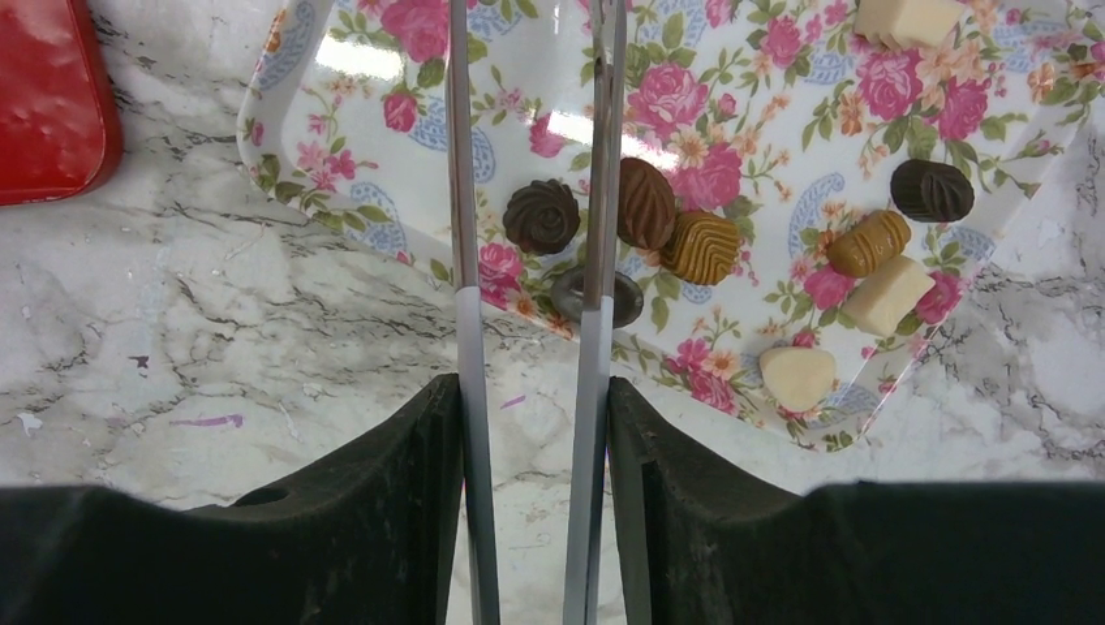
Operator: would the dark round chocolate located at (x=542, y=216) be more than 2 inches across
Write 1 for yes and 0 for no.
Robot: 0
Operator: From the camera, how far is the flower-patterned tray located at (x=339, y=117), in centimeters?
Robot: Approx. 19.7 centimeters.
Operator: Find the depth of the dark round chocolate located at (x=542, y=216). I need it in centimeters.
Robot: Approx. 20.8 centimeters.
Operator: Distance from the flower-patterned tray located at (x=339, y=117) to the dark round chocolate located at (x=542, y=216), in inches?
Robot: Approx. 3.1 inches.
